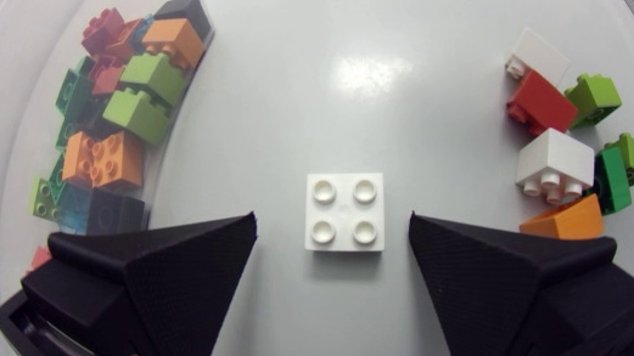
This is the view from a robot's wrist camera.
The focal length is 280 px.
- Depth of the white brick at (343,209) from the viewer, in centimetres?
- Its depth is about 10.8 cm.
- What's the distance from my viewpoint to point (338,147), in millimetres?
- Close to 135 mm.
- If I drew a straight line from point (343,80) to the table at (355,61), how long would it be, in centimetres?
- approx 1.5 cm
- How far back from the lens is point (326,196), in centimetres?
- About 11.0 cm.
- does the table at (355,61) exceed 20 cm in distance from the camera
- No.
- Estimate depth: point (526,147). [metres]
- I'd say 0.110 m.
